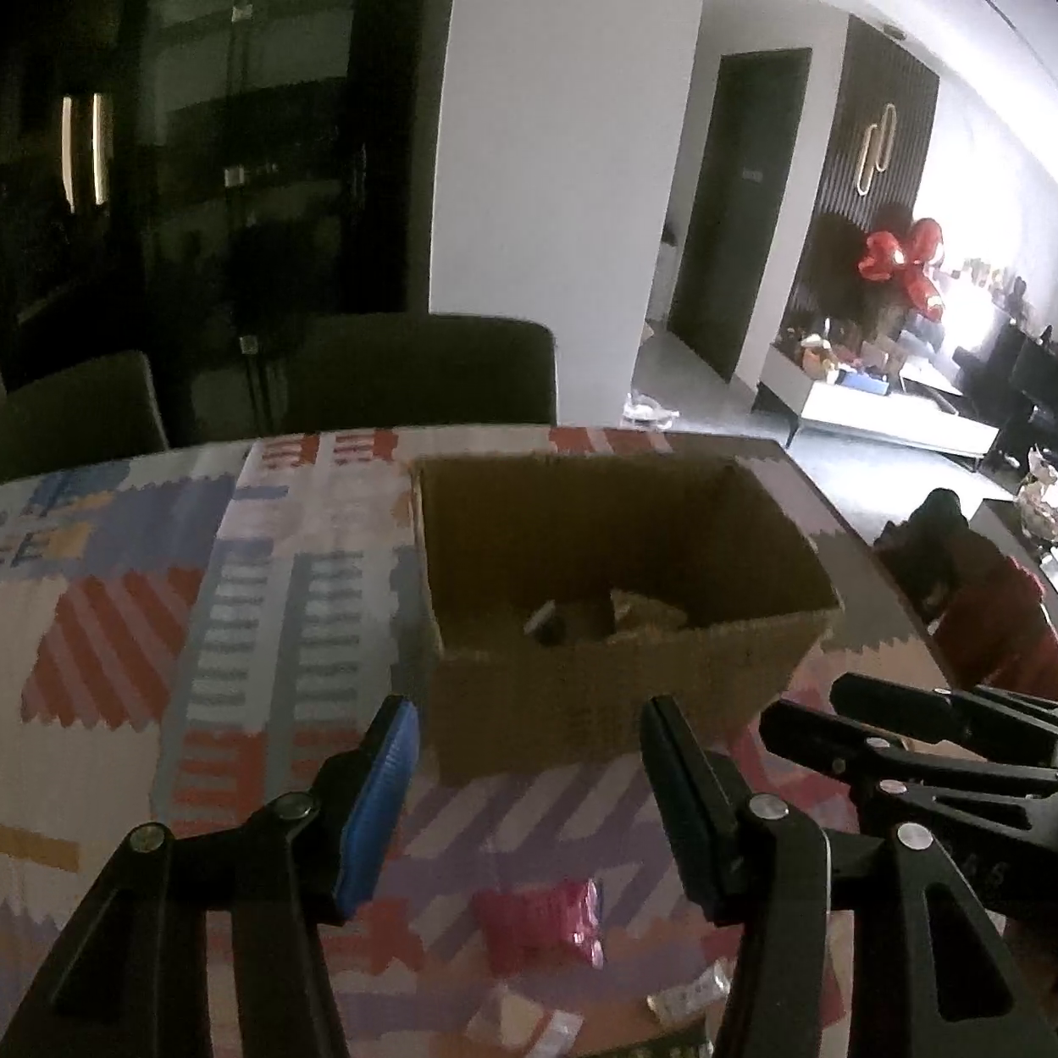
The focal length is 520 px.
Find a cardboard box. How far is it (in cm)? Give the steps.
Location: (514, 533)
Edges: (622, 457), (635, 748)
Size in pixels = sqrt((635 - 622)^2 + (748 - 457)^2) = 291 px
Physical size ≈ 19.5 cm
Depth = focal length * physical size / size in pixels = 520 * 19.5 / 291 = 34.8 cm
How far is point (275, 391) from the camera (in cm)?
137.5
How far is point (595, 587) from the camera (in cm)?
42.4
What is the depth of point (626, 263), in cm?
120.6
